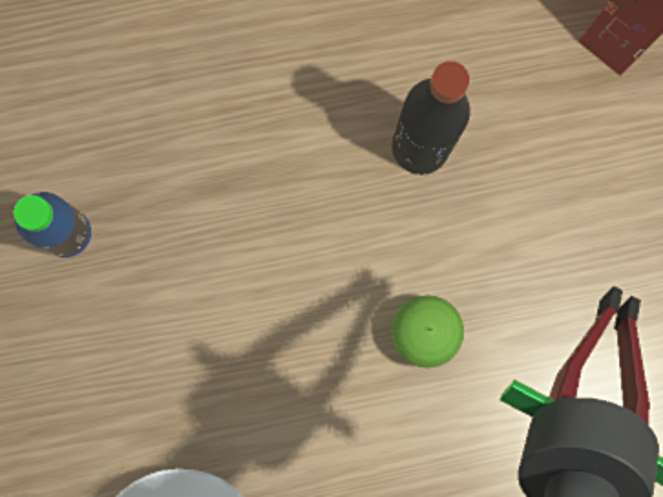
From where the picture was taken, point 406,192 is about 102.0 cm away.
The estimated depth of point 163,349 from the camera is 99.5 cm.
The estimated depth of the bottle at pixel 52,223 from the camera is 90.6 cm.
